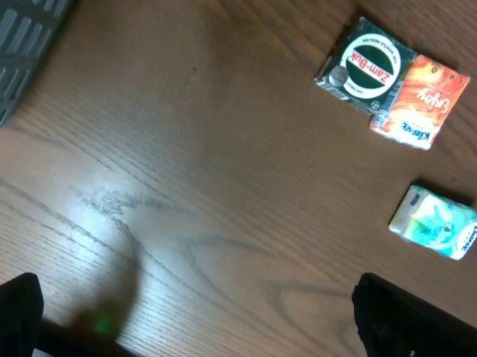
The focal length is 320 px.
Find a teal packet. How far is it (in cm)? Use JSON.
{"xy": [434, 222], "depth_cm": 31.8}
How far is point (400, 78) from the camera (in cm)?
29.0
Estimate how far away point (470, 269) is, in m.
0.365
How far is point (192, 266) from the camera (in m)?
0.353
